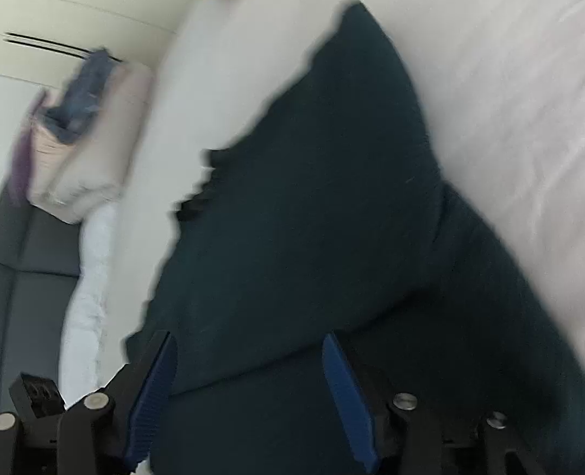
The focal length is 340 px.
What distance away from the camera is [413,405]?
75 millimetres

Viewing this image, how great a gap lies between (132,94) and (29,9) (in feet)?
4.69

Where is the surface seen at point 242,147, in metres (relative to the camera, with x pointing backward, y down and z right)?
(-0.310, -0.087, -0.047)

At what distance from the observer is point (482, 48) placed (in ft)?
0.43

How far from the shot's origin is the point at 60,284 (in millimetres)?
1273

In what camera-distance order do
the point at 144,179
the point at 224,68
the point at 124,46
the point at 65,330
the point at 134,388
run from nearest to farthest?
the point at 134,388 → the point at 224,68 → the point at 144,179 → the point at 65,330 → the point at 124,46

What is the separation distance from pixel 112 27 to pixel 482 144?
2.45 meters

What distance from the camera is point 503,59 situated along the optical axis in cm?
11.9

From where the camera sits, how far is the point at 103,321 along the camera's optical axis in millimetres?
985

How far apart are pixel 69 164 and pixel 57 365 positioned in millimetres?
869

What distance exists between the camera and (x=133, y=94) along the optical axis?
119.2 centimetres

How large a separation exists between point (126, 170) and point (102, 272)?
40.0cm

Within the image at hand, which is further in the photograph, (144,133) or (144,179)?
(144,133)

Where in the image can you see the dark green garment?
(328, 211)

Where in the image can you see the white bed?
[546, 92]

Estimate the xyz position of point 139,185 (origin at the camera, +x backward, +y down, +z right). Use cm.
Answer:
(-88.4, -15.3, -43.7)

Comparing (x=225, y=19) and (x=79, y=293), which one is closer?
(x=225, y=19)

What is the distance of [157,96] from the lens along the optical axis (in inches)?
41.82

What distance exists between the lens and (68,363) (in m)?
0.95
